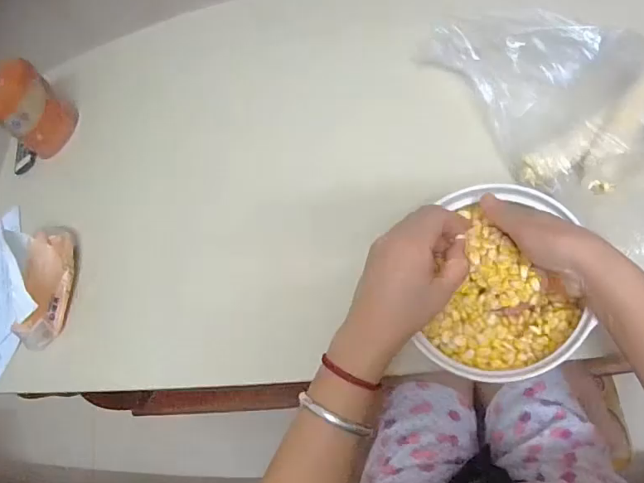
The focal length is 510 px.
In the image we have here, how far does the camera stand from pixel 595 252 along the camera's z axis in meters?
0.341

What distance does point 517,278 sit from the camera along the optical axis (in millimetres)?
402

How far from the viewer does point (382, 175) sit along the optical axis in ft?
1.938

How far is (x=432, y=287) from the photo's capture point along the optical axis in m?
0.365

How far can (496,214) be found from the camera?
395mm

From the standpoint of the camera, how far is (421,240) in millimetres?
364

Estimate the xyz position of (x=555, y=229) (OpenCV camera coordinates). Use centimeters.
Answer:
(17.9, -1.2, 36.5)

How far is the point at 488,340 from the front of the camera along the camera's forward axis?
40.3 centimetres

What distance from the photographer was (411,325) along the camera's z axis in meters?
0.364

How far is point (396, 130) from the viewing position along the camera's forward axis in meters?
0.601
